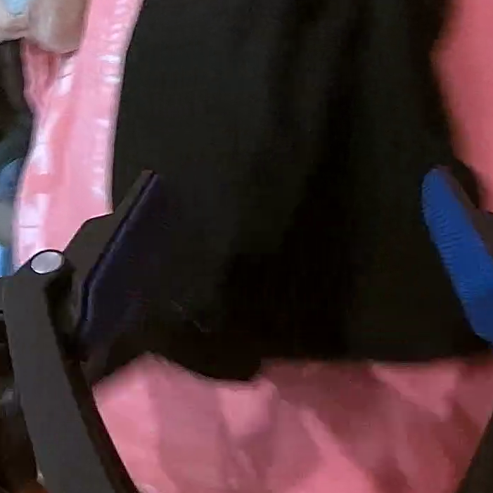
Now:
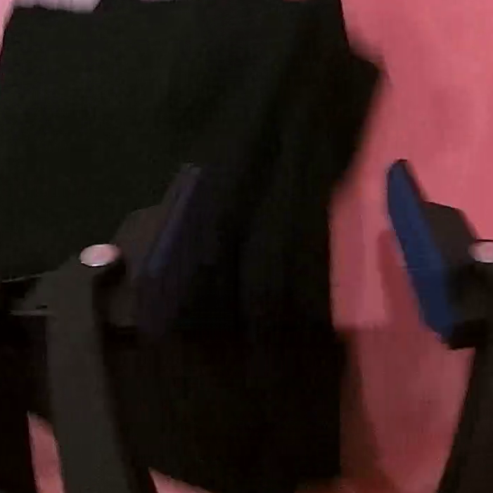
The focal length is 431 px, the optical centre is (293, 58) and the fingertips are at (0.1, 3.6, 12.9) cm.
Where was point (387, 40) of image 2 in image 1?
[477, 22]
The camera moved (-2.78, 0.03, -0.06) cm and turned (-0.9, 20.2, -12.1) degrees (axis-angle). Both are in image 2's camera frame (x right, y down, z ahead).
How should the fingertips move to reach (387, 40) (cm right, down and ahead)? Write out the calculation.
Match in image 1: (477, 22)
Lens distortion: too large to triangulate
Depth ≈ 21.5 cm
Right of the camera = (x - centre x) * depth / focal length = (387 - 293) * 21.5 / 431 = 4.7 cm
Down from the camera = (y - centre y) * depth / focal length = (40 - 58) * 21.5 / 431 = -0.9 cm
Offset = (right, down, depth) - fingertips = (4.7, -0.9, 21.5) - (0.1, 3.6, 12.9) = (4.6, -4.5, 8.6) cm
If I closed now, would that point be between the fingertips? no
